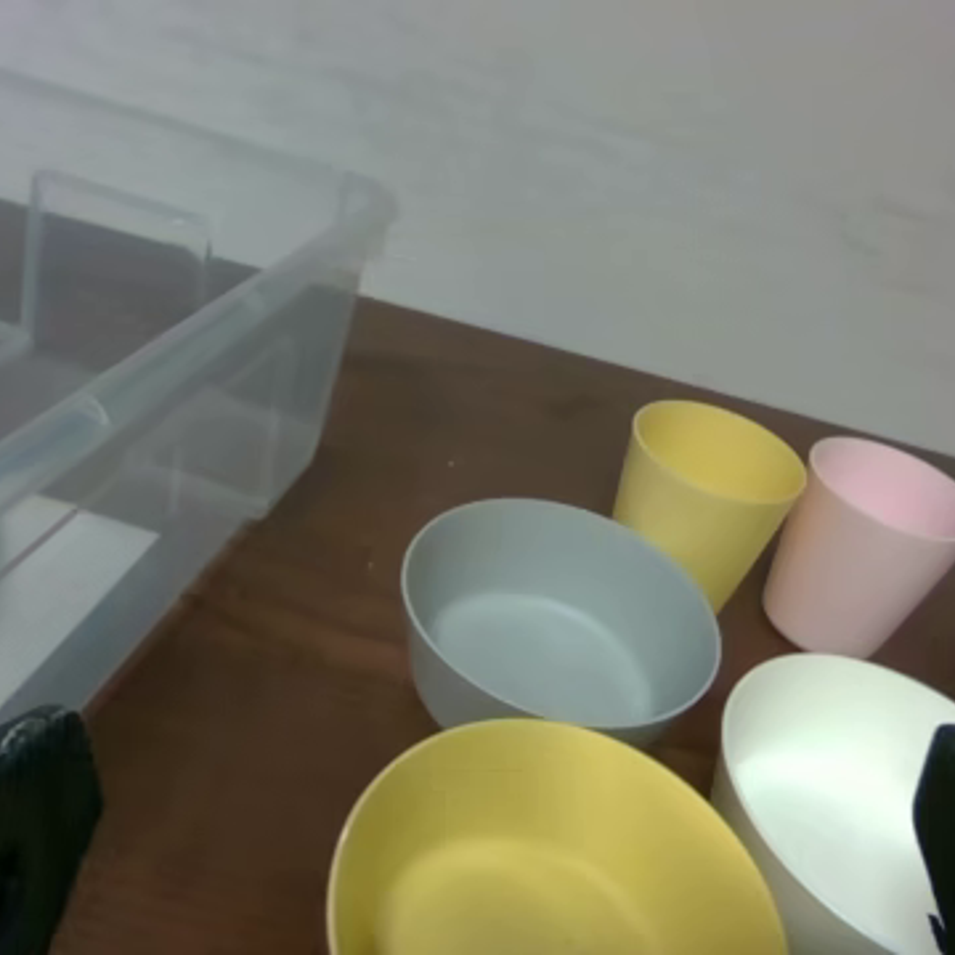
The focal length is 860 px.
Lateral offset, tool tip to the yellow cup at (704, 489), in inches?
Should be 3.1 in right.
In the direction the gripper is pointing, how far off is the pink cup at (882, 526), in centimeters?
23.1 cm along the approach axis.
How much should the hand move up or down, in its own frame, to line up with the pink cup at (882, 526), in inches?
For the arm to point straight at the pink cup at (882, 526), its up/down shift in the tool frame is 3.5 in down.
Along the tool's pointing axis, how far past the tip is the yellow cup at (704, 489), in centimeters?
Close to 22.9 cm.
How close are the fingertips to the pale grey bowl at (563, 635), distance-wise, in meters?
Approximately 0.271 m.
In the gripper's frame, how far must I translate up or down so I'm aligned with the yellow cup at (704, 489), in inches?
The up/down offset of the yellow cup at (704, 489) from the tool axis, in gripper coordinates, is 2.9 in down.
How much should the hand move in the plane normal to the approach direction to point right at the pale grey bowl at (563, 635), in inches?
It's 1.1 in right and 5.5 in down.
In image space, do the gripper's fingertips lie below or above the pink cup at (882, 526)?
The gripper's fingertips appear below the pink cup at (882, 526) in the image.
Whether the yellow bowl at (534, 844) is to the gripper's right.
Yes.
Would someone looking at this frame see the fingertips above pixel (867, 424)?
No.
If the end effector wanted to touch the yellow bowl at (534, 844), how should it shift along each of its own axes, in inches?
Move the gripper 0.5 in right, 5.8 in down and 4.9 in forward.
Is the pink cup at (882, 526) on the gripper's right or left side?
Right, judging by the image.
